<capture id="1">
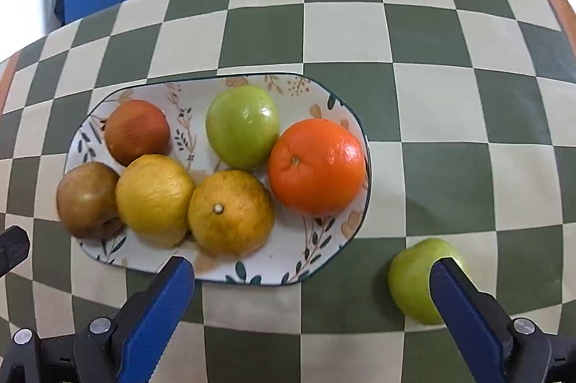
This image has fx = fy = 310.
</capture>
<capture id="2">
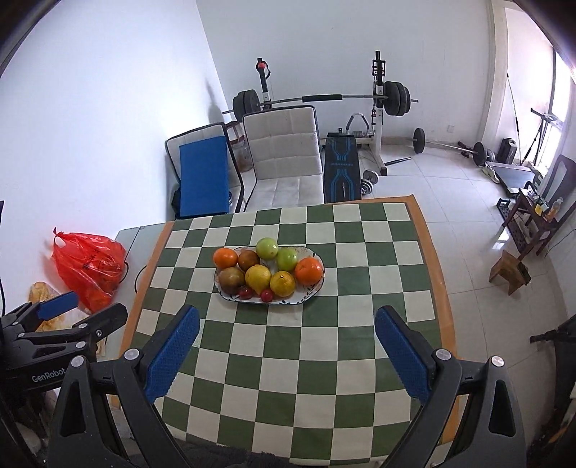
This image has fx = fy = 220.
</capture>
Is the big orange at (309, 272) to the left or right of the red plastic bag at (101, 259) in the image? right
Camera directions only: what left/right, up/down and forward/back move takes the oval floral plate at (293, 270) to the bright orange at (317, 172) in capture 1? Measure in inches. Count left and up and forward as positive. (-0.6, +2.6, -0.9)
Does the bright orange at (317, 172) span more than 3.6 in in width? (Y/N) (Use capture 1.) N
